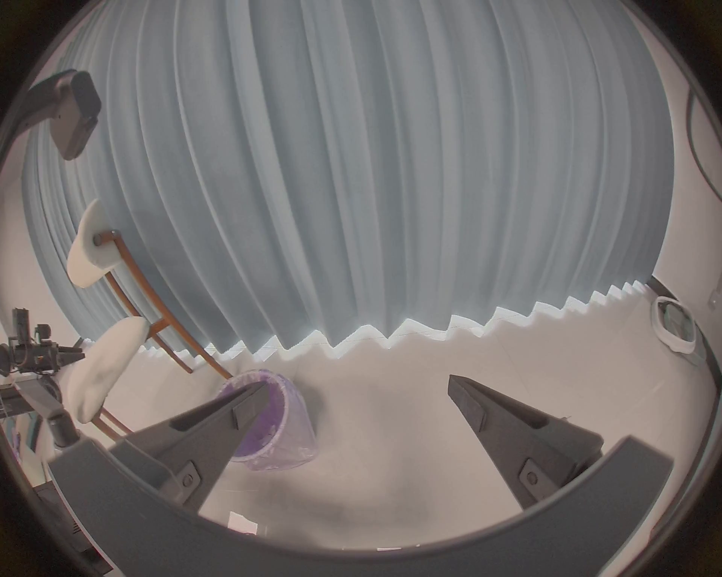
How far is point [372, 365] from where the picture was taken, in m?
about 0.681 m
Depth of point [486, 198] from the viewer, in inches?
about 18.3 in
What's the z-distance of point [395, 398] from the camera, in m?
about 0.563 m
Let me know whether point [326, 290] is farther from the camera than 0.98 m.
no
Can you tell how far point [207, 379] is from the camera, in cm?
about 70.5 cm
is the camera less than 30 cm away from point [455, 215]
no
